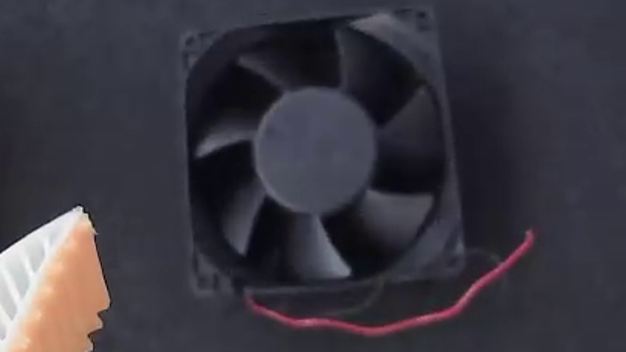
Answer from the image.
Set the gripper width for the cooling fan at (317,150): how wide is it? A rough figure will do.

9 cm.

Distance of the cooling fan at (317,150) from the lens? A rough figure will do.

28 cm.

